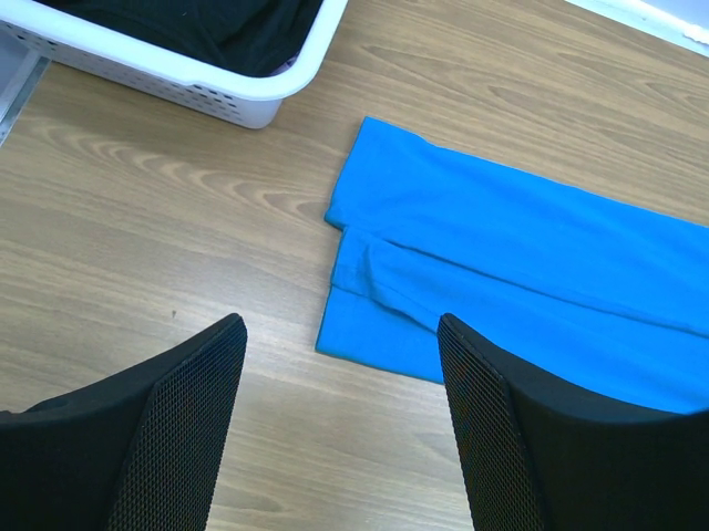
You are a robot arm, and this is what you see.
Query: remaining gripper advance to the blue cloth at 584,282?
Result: Projected onto the approach axis, the distance from the fingertips to the blue cloth at 584,282 comes to 142 mm.
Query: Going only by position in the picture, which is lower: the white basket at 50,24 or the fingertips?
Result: The fingertips are lower in the picture.
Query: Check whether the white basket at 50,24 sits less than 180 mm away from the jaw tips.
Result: No
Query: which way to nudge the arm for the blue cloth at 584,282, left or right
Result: With respect to the fingers, the blue cloth at 584,282 is located on the right.
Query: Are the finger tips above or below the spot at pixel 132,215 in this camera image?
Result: The finger tips appear below the spot at pixel 132,215 in the camera image.
